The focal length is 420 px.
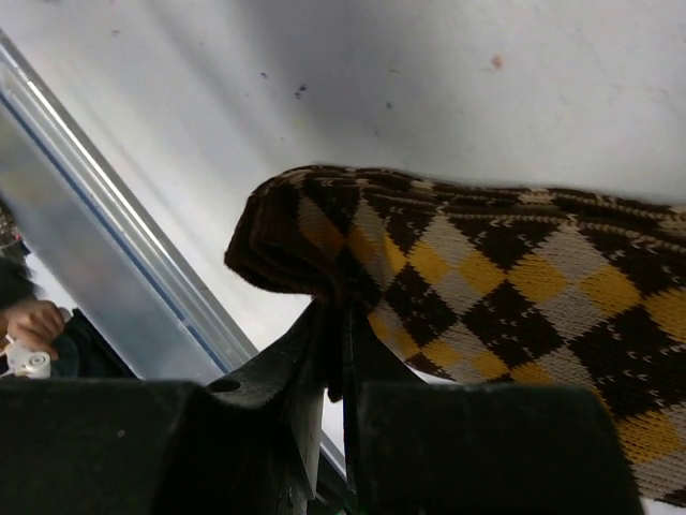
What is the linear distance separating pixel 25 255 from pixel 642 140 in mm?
1036

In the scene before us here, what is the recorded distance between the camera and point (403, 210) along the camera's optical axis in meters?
0.119

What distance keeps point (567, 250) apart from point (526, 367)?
45mm

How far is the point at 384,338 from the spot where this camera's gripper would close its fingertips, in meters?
0.023

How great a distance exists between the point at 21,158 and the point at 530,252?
0.468m

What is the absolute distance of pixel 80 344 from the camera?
994 mm

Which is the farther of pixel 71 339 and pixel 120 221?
pixel 71 339

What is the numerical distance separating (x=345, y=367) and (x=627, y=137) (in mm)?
74

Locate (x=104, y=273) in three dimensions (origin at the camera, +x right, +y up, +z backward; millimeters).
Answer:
(-261, -19, -441)

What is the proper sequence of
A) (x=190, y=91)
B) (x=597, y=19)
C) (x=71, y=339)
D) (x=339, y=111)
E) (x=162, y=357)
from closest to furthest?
(x=597, y=19) < (x=339, y=111) < (x=190, y=91) < (x=162, y=357) < (x=71, y=339)

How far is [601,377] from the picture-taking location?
0.360 feet

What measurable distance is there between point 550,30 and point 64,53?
0.246 metres

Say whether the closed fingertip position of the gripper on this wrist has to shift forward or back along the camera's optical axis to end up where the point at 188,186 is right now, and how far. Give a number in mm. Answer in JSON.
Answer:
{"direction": "forward", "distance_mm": 69}

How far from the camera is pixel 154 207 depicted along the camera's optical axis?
0.262 m

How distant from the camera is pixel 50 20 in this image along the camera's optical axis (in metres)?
0.212

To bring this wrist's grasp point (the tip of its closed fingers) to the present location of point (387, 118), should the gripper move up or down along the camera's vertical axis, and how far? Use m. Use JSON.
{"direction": "up", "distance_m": 0.057}

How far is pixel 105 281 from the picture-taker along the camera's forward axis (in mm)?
463

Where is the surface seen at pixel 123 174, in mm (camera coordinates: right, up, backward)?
(-145, 51, -265)

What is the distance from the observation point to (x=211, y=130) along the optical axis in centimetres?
17.6

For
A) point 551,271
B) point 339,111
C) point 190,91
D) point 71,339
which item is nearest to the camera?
point 551,271

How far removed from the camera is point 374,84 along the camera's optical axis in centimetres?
11.4

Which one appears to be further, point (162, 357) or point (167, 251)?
point (162, 357)

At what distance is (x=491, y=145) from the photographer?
10.4 cm

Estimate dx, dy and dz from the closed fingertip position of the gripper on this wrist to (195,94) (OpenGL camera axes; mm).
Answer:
(-58, 83, -19)

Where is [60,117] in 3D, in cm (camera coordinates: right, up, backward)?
(-19.4, 9.2, -27.7)

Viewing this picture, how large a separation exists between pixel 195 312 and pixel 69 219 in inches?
7.88

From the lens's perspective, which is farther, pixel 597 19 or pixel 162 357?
pixel 162 357
